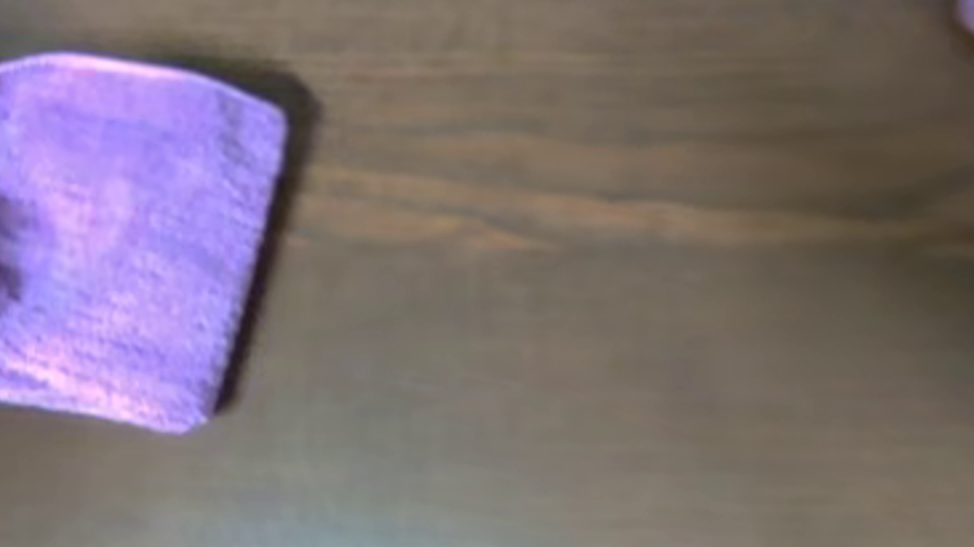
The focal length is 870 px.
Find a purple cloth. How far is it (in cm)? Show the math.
Pixel: (86, 166)
Edge pixels: (43, 407), (98, 59)
Apparent span = √((98 − 43)² + (407 − 59)²) = 352 px
Real span ≈ 14.0 cm
Distance from the camera = focal length × real span / apparent span = 870 × 14.0 / 352 = 34.6 cm
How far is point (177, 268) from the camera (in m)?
0.35
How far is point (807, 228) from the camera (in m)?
0.34
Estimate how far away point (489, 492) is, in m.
0.34
